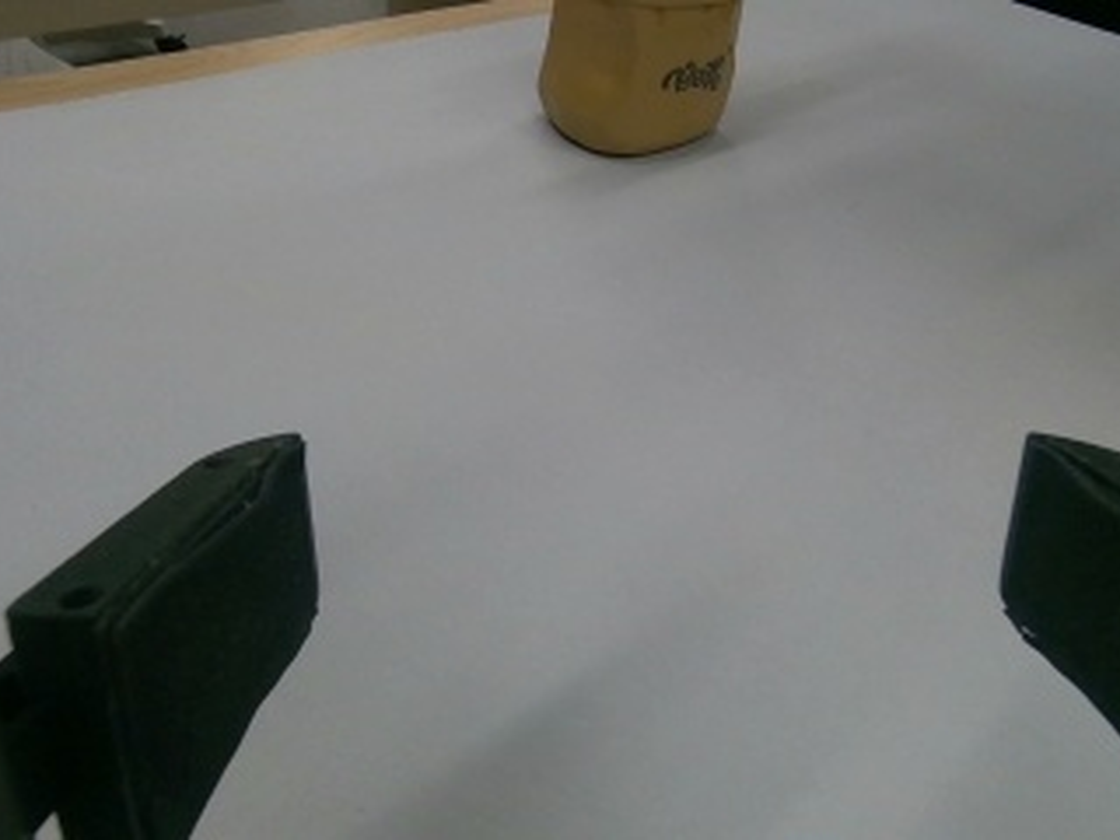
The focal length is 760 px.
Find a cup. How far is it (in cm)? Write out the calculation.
Location: (638, 78)
Edges: (540, 78), (733, 78)
Apparent size = 733 − 540 = 193 px
Actual size ≈ 8.2 cm
Distance from the camera = focal length × actual size / apparent size = 760 × 8.2 / 193 = 32.3 cm
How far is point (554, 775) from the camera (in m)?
0.14
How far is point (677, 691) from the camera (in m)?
0.15
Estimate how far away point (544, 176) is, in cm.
30.6
